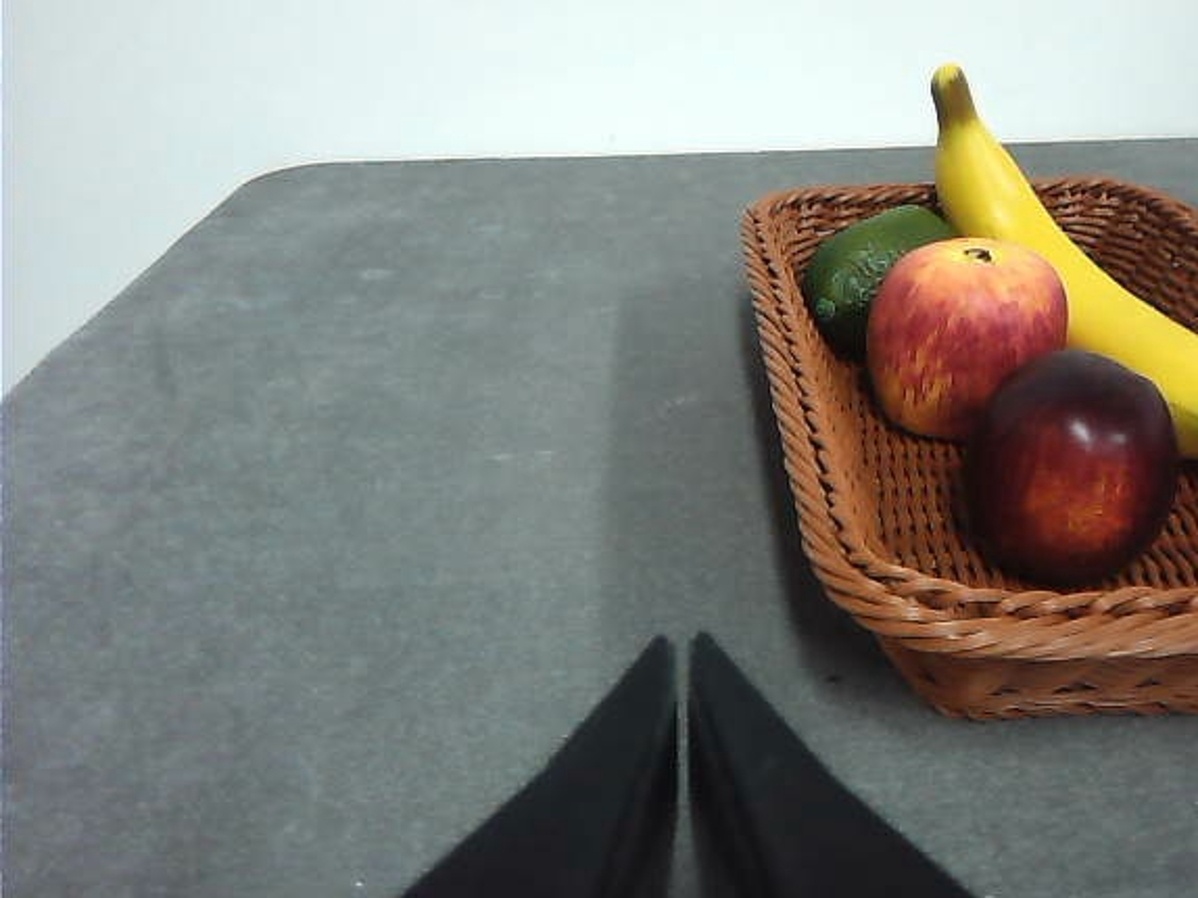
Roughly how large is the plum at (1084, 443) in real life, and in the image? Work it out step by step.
Physical size ≈ 6.8 cm
Opposite edges: (1018, 577), (1123, 367)
Apparent size = √((1123 − 1018)² + (577 − 367)²) = 235 px
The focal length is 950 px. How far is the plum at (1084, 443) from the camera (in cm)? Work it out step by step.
Distance = focal length × physical size / apparent size = 950 × 6.8 / 235 = 27.5 cm
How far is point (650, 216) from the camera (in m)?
0.597
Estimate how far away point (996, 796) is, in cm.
24.0
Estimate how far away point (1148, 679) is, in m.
0.238
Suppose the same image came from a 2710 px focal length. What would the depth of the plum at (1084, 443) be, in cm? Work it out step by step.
Distance = focal length × physical size / apparent size = 2710 × 6.8 / 235 = 78.4 cm
